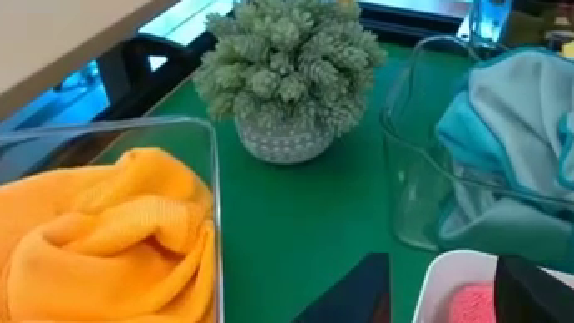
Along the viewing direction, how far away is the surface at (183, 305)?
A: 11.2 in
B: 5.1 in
A

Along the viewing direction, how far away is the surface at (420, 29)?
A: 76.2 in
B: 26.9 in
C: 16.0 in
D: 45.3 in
B

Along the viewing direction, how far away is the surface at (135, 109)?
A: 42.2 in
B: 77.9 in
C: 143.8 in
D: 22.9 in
D

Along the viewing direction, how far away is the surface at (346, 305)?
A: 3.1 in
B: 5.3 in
A

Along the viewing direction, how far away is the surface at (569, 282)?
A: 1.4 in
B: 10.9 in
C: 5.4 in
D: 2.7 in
B

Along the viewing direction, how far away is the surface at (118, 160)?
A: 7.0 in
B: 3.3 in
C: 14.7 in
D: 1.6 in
C

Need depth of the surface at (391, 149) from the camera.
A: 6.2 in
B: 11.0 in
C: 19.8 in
C

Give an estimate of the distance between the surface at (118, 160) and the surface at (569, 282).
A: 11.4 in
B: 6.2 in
A

